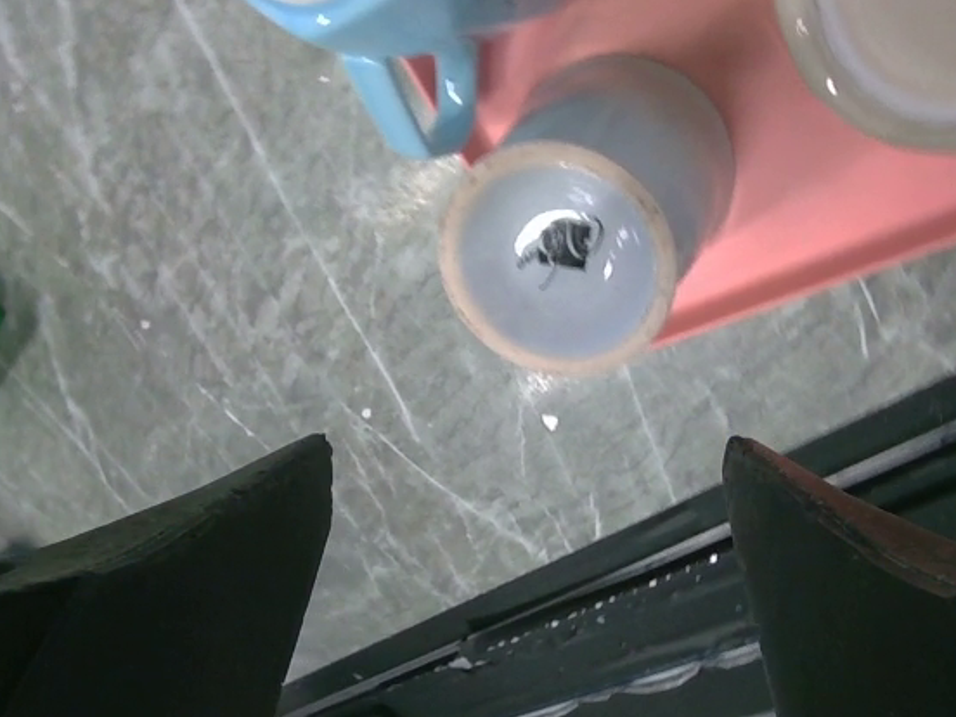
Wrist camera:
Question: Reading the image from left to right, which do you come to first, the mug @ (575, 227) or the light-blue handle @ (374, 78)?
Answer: The light-blue handle.

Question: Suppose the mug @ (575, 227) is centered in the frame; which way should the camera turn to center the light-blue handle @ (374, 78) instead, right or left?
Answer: Left.

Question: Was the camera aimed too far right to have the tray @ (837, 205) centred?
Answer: No.

